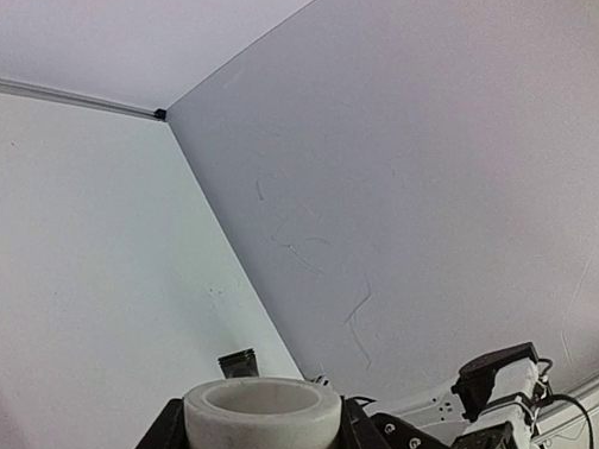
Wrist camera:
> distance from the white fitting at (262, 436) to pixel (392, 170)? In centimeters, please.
Roughly 78.2 cm in a straight line.
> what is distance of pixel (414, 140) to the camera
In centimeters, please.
Somewhere near 79.4 cm.
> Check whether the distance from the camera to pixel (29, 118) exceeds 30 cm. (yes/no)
Yes
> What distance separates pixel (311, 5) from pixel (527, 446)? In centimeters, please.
The distance is about 89.6 cm.
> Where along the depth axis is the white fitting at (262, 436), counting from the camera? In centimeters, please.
7.1 cm or so.
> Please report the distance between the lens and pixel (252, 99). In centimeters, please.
Depth: 88.6 cm.
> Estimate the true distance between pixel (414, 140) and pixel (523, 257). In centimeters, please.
It comes to 33.0 cm.
